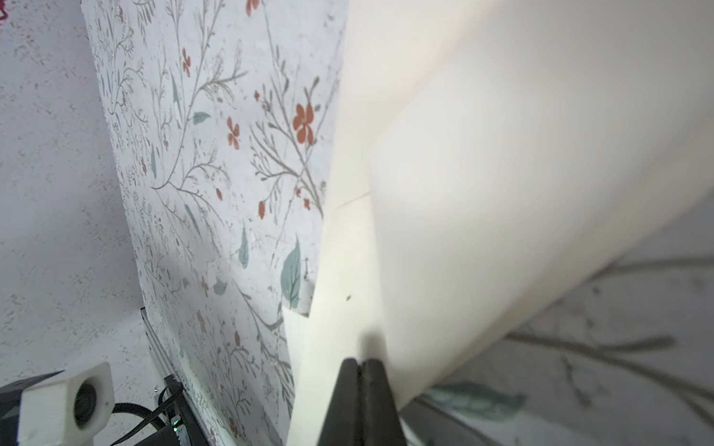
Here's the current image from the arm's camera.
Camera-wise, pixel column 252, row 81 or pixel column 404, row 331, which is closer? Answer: pixel column 404, row 331
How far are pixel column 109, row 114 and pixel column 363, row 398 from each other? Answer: 51.7 cm
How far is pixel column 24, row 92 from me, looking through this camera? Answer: 47.1 cm
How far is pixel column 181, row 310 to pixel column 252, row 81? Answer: 27.2 cm
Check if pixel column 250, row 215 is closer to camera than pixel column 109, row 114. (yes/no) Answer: yes
